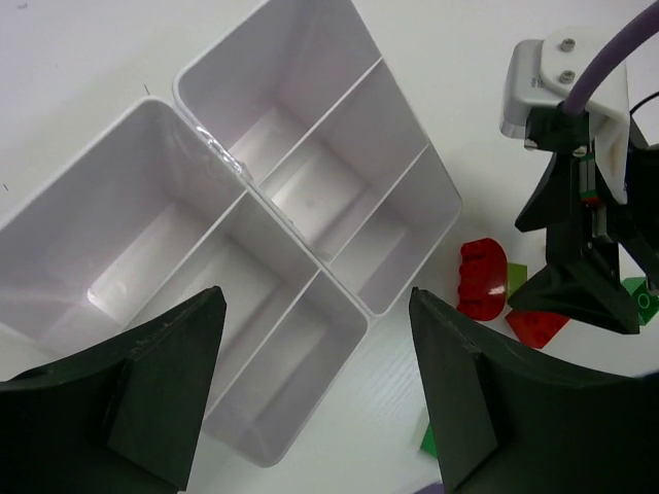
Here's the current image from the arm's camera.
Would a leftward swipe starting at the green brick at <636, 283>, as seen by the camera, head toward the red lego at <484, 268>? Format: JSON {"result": "yes"}
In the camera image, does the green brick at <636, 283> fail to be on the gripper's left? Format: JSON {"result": "yes"}
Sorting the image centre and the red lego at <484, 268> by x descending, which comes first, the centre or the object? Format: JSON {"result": "the object"}
